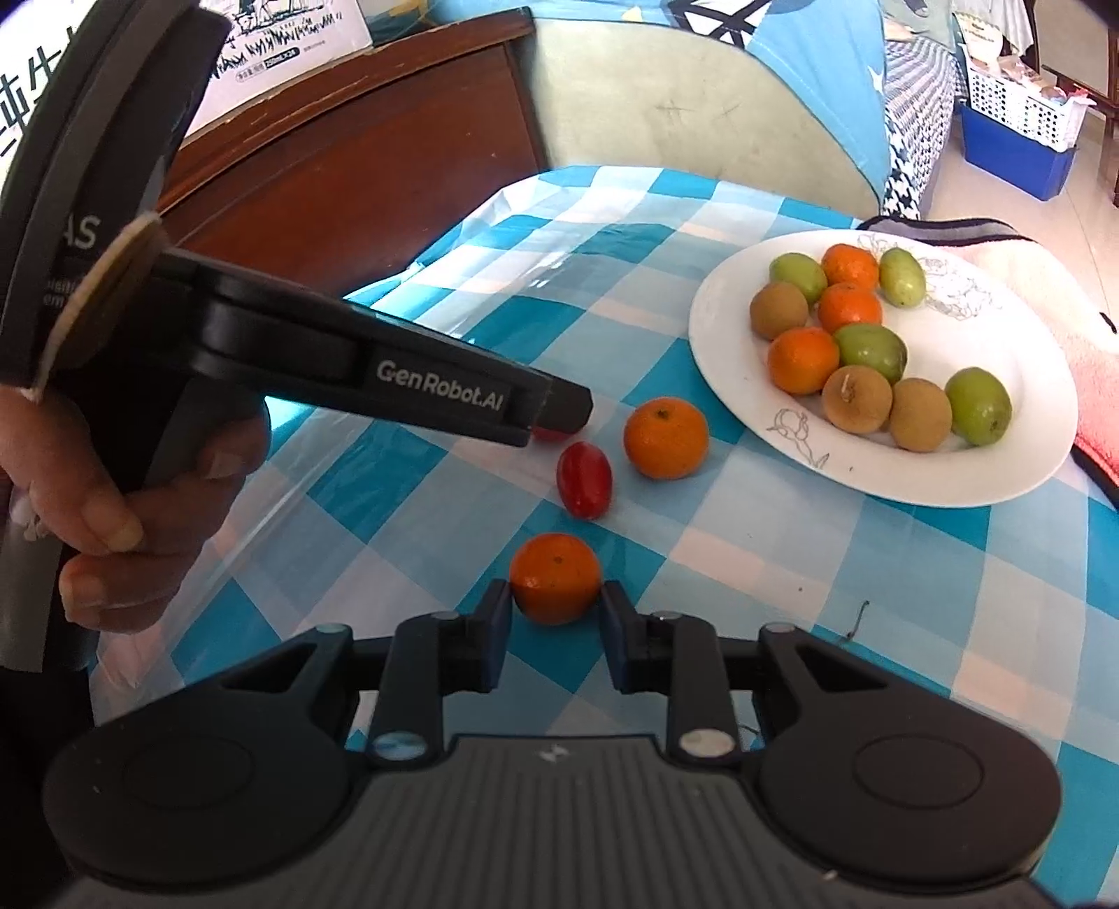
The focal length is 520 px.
1. How far should the orange at pixel x=666, y=437 move left/right, up/down and forward/back, in the camera's frame, to reach where the green fruit at pixel x=977, y=396 is?
122 millimetres right, 17 millimetres up and 35 millimetres back
2. Which side is the orange at pixel x=666, y=437 on compared to the white plate at pixel x=969, y=320 in the image, right or left?
left
3. With the gripper fingers opening to 48 millimetres, is the orange at pixel x=666, y=437 narrow enough to fit between them? Return a boolean.
true
